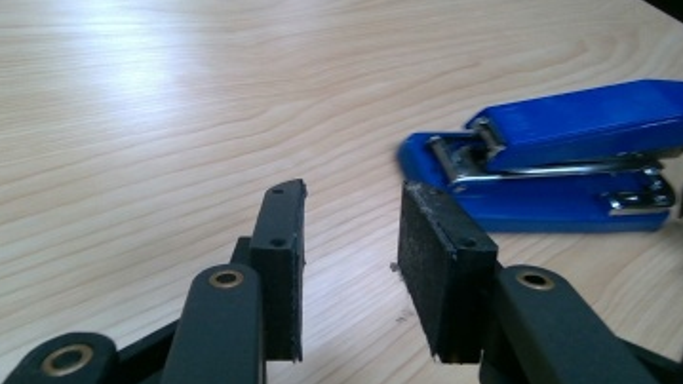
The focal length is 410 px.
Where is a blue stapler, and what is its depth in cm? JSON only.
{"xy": [548, 166], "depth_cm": 16.7}
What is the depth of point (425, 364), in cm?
12.7
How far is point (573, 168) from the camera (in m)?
0.170
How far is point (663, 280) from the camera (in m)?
0.176
